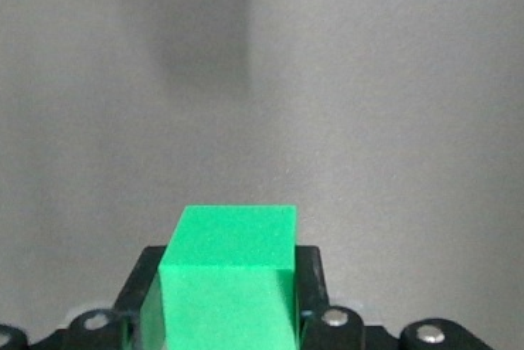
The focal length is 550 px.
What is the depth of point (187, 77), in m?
0.242
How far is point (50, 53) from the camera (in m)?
0.238
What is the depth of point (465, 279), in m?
0.274
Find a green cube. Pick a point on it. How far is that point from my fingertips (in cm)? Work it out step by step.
Where the fingertips would meet: at (231, 301), depth ~ 16.4 cm
Green cube: at (228, 264), depth ~ 13.8 cm
Ahead = object depth - fingertip depth = 13.8 - 16.4 = -2.6 cm
Right of the fingertips ~ 0.1 cm
Down from the fingertips ~ -1.9 cm
Distance = sqrt(ahead**2 + right**2 + down**2) = sqrt((-2.6)**2 + 0.1**2 + (-1.9)**2) = 3.2 cm
